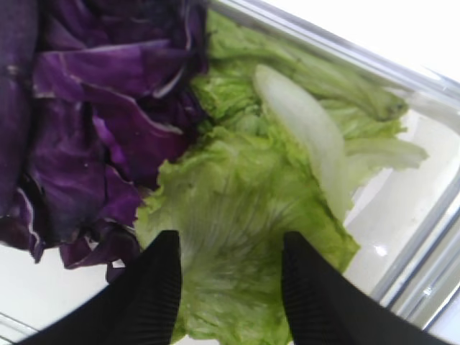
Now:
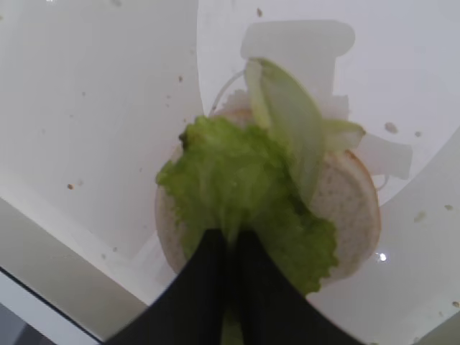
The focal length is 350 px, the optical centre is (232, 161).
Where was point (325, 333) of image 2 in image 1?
on the gripper
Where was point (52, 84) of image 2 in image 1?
out of view
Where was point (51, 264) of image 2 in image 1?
out of view
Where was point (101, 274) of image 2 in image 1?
out of view
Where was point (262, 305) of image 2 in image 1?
on the gripper
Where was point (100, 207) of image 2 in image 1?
out of view
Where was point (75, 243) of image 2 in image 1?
out of view
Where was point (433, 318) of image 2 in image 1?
out of view
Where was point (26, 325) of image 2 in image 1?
out of view
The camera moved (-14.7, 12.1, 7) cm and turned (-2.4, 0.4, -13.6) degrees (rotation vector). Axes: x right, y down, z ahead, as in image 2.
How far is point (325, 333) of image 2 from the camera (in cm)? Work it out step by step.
In image 1: it moves with the camera, so can't triangulate
Depth ≈ 6.4 cm
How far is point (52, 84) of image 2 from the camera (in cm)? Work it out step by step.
In image 1: out of view, so can't triangulate
Depth ≈ 15.3 cm
